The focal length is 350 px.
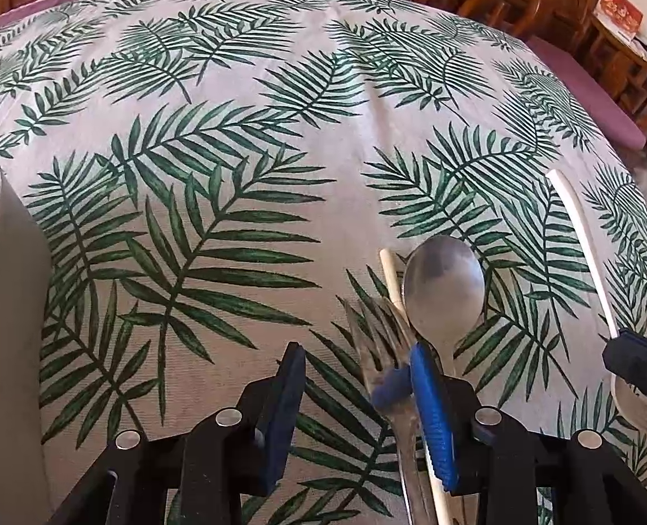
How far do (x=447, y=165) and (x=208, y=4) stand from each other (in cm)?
31.3

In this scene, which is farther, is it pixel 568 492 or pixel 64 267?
pixel 64 267

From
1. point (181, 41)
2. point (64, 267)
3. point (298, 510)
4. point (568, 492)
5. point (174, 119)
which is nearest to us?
point (568, 492)

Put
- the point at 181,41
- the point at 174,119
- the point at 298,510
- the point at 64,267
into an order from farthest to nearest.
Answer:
the point at 181,41
the point at 174,119
the point at 64,267
the point at 298,510

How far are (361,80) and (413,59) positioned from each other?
0.089m

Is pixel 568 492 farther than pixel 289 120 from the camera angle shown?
No

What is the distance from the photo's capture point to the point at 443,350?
0.145 metres

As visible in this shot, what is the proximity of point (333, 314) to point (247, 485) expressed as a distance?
89 millimetres

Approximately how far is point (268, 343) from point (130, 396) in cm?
6.2

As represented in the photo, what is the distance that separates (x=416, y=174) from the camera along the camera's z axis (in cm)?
19.9

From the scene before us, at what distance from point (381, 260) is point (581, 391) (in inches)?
5.48

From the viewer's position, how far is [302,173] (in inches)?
7.22

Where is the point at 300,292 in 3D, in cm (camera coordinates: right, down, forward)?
(-1.0, 1.3, 15.0)

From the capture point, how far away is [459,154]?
0.721 ft

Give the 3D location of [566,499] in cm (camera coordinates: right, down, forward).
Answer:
(5.2, 5.3, 4.8)

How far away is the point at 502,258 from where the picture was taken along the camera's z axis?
181 millimetres

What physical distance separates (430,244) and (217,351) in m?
0.104

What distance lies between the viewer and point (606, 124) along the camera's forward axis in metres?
0.633

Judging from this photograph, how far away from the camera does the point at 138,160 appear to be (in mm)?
170

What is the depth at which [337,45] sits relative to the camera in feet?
0.877

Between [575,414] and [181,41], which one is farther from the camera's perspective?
[181,41]

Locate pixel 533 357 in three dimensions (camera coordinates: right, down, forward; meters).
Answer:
(0.109, 0.051, 0.153)

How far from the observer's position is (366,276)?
6.28 inches
